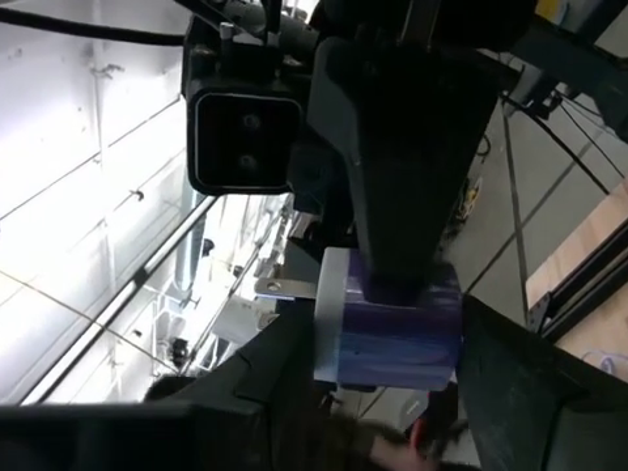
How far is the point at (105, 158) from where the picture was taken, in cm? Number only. 344.2
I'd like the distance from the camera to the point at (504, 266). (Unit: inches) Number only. 112.9
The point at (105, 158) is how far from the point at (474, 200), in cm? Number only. 330.5
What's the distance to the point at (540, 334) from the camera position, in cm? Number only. 63.3
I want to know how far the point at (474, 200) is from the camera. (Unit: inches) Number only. 162.0
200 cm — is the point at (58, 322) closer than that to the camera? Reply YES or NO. NO.
